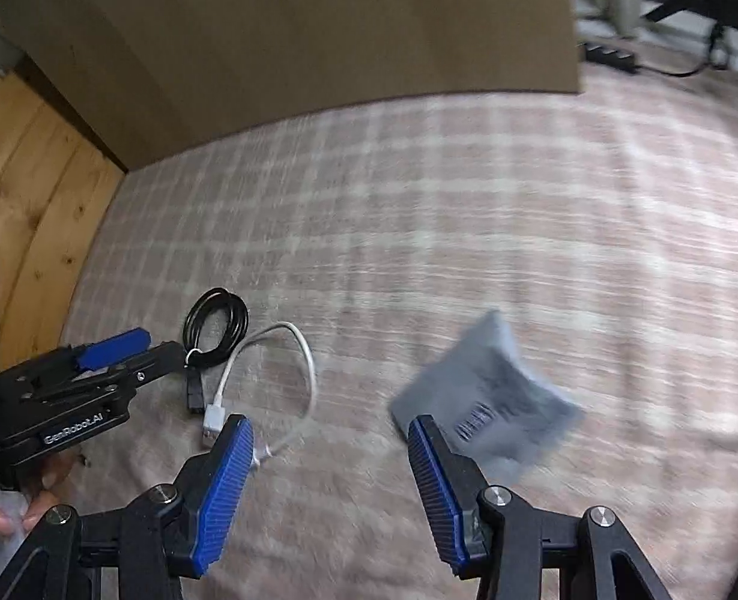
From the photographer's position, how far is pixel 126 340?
235mm

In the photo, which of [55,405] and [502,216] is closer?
[55,405]

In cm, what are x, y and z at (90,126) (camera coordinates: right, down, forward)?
(-37.6, -25.4, 36.5)

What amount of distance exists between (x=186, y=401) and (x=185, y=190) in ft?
0.77

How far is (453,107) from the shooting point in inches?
10.16

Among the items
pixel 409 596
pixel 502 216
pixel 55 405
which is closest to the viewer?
pixel 55 405

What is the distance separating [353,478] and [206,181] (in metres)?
0.31

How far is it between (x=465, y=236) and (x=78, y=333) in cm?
44.6

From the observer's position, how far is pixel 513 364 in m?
0.17

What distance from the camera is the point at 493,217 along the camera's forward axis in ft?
0.70

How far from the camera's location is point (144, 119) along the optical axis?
13.84 inches

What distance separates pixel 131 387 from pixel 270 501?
0.11m

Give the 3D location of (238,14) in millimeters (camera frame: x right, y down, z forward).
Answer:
(-100, -243, 228)

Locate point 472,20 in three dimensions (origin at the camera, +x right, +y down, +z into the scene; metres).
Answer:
(0.080, -0.199, 0.200)

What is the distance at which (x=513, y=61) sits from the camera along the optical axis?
21.9cm

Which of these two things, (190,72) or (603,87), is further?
(190,72)

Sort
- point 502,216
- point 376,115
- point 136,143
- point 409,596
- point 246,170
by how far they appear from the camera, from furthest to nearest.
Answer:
point 136,143 > point 246,170 > point 376,115 > point 502,216 > point 409,596

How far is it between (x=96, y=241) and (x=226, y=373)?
35.7 cm

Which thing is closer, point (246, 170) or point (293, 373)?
point (293, 373)

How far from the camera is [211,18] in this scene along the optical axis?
0.23 metres

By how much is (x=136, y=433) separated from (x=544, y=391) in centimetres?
31.2

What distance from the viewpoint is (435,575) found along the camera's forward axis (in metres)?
0.15

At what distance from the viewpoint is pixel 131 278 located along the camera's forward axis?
0.34 metres
